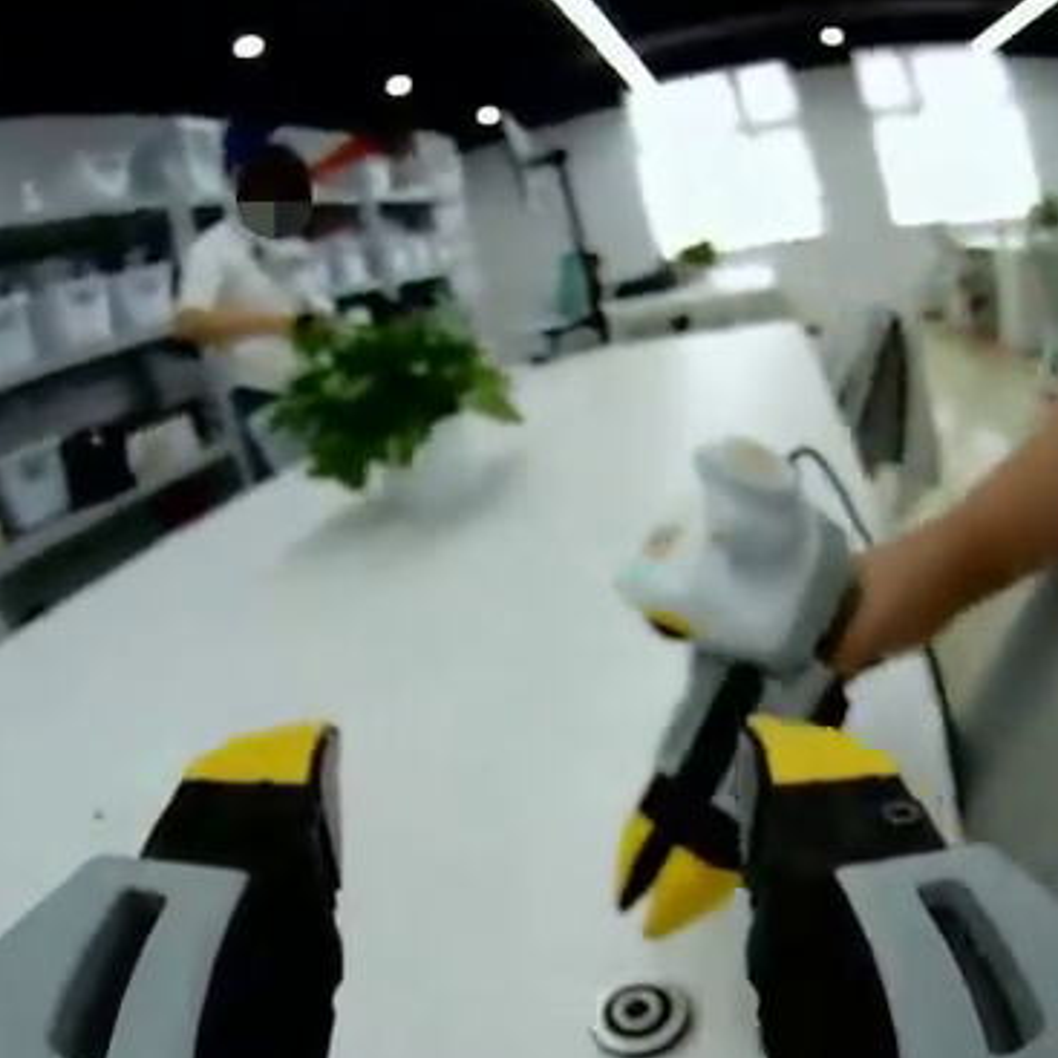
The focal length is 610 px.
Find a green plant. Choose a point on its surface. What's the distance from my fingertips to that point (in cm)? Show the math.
Where the fingertips would meet: pixel (541, 730), depth ~ 11.6 cm
Green plant: pixel (367, 396), depth ~ 79.6 cm
Ahead = object depth - fingertip depth = 79.6 - 11.6 = 68.0 cm
Right of the fingertips ~ -21.2 cm
Down from the fingertips ~ -12.2 cm
Straight-line distance = sqrt(ahead**2 + right**2 + down**2) = sqrt(68.0**2 + (-21.2)**2 + (-12.2)**2) = 72.3 cm
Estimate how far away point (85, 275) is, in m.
2.130
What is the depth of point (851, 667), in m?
0.207
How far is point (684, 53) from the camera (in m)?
4.303
